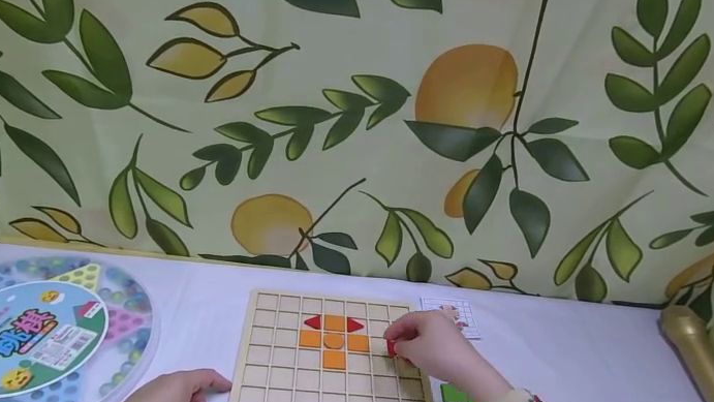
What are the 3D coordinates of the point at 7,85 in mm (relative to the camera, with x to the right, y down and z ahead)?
(-384, -140, 504)

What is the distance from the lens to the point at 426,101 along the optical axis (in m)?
0.52

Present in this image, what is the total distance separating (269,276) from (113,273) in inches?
8.11

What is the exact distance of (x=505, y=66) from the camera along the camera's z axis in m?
0.48

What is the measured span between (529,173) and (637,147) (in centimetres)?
11.5

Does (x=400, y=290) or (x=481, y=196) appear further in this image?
(x=400, y=290)

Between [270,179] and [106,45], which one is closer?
[106,45]

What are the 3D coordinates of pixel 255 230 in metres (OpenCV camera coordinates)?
(-0.140, 0.046, 0.643)

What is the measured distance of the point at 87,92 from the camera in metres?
0.50

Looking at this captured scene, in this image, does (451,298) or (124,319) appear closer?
(124,319)

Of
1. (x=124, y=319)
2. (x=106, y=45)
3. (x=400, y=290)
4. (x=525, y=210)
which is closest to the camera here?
(x=106, y=45)

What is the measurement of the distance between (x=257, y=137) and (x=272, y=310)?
0.24 m

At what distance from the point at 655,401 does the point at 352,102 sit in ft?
1.75

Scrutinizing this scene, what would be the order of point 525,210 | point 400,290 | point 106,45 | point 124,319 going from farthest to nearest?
point 400,290 > point 525,210 > point 124,319 > point 106,45

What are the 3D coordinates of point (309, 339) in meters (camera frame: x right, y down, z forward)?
(-0.059, 0.189, 0.578)

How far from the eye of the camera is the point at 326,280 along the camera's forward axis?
0.68m

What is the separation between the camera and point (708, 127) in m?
0.55

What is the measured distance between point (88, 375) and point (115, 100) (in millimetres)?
328

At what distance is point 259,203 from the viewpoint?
0.61 meters

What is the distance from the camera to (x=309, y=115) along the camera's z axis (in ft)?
1.75

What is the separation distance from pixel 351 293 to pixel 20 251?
456 millimetres

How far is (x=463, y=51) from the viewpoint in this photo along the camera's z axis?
1.563ft

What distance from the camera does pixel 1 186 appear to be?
0.60 metres
